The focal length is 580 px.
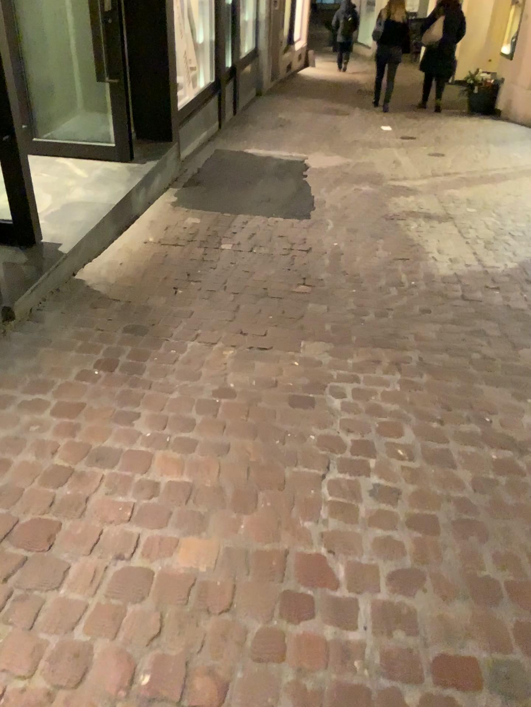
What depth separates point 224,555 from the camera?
1.49 meters

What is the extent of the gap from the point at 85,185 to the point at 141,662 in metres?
3.22

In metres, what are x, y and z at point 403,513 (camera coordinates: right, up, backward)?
(0.40, -0.48, -1.66)

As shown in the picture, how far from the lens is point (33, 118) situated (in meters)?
4.32

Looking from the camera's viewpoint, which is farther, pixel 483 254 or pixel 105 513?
pixel 483 254

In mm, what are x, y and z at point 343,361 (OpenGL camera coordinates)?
(322, -65, -2385)

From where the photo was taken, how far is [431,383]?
89.6 inches

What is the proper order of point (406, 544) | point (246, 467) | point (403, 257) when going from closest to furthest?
1. point (406, 544)
2. point (246, 467)
3. point (403, 257)

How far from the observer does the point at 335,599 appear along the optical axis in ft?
4.58

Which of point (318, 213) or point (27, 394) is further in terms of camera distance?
point (318, 213)

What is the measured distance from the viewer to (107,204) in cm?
354

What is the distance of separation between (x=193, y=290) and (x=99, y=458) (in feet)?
4.23

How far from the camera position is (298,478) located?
176 centimetres

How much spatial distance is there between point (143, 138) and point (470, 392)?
11.8 feet

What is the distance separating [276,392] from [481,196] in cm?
338

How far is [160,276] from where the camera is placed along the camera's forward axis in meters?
3.01

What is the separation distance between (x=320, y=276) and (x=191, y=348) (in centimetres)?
104

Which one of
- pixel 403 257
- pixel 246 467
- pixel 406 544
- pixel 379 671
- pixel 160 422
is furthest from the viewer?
pixel 403 257

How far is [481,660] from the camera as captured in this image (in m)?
1.28

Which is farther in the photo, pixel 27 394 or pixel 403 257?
pixel 403 257

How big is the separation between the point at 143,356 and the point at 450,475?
122cm

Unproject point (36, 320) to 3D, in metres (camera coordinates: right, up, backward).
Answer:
(-0.97, 0.11, -2.47)

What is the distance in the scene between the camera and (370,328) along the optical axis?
2.66m
